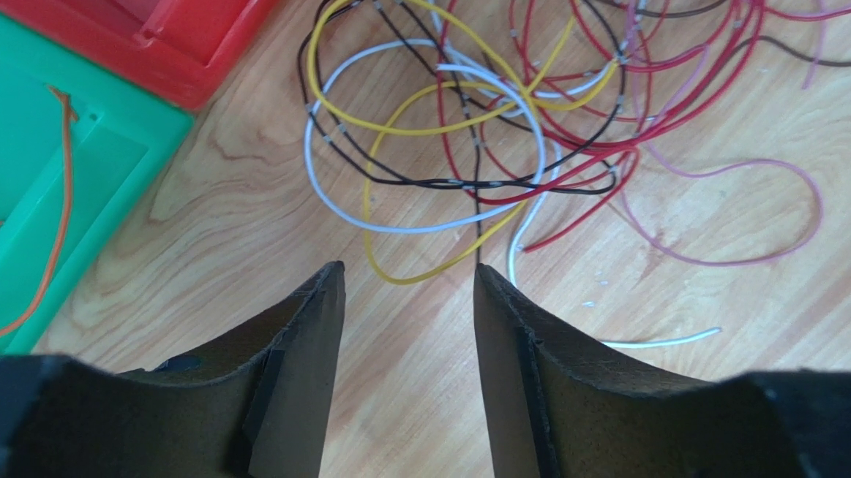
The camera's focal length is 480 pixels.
How far away is the green bin at [102, 149] from the hand's fingertips?
1) 103mm 2) 72mm
1) 103mm
